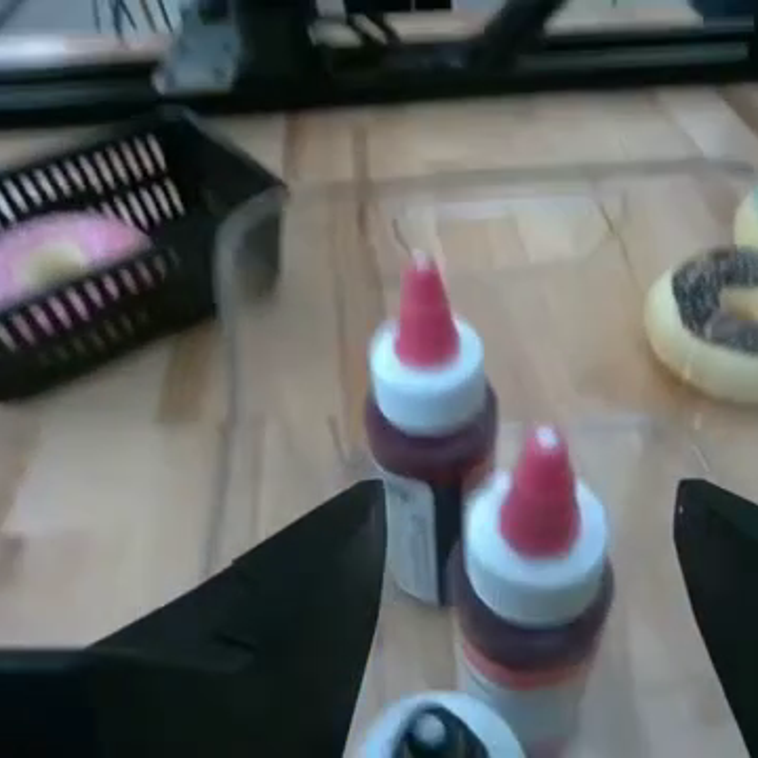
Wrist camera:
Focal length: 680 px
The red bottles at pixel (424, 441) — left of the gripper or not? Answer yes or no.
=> yes
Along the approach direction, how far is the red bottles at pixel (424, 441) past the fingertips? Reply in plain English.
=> Ignoring sideways offset, the red bottles at pixel (424, 441) is ahead of the fingertips along the gripper's axis by 2.0 in.
